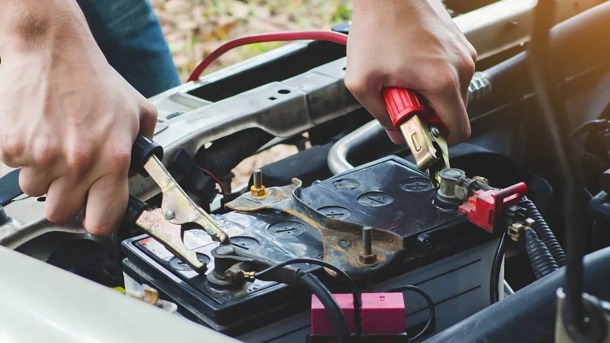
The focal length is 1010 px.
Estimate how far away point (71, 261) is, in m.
0.840
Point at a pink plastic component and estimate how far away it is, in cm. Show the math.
Position in the image: (383, 313)
Opposite edges: (362, 308), (403, 318)
Size in the image = √((403 - 362)² + (318 - 308)²) = 42 px
Physical size ≈ 2.8 cm
Depth = focal length × physical size / size in the image = 1010 × 2.8 / 42 = 67.3 cm
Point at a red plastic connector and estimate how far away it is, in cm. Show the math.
Position in the image: (491, 205)
Opposite edges: (467, 217), (527, 187)
Size in the image = √((527 - 467)² + (217 - 187)²) = 67 px
Physical size ≈ 4.8 cm
Depth = focal length × physical size / size in the image = 1010 × 4.8 / 67 = 72.4 cm
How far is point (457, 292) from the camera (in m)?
0.762
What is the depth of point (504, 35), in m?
1.110
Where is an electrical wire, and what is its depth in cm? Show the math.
Position in the image: (265, 39)
Opposite edges: (188, 78), (345, 35)
Size in the image = √((345 - 188)² + (78 - 35)²) = 163 px
Physical size ≈ 17.7 cm
Depth = focal length × physical size / size in the image = 1010 × 17.7 / 163 = 109.7 cm
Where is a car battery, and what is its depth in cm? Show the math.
Position in the image: (296, 239)
Opposite edges: (128, 275), (491, 236)
Size in the image = √((491 - 128)² + (275 - 236)²) = 365 px
Physical size ≈ 27.0 cm
Depth = focal length × physical size / size in the image = 1010 × 27.0 / 365 = 74.7 cm
